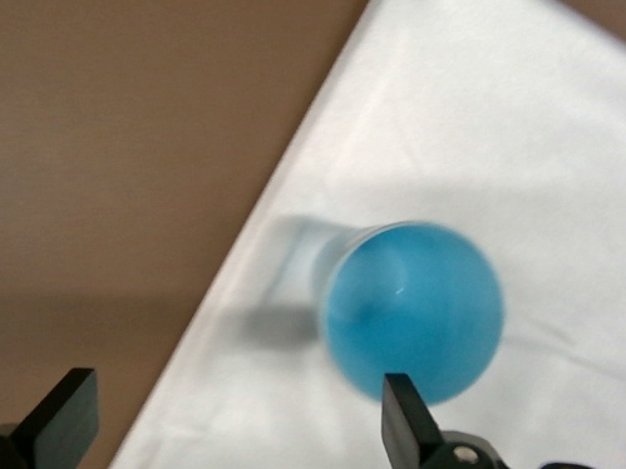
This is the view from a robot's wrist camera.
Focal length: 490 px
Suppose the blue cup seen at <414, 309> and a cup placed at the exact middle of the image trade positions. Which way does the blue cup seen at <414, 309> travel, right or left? Left
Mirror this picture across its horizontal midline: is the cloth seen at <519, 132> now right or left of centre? Right
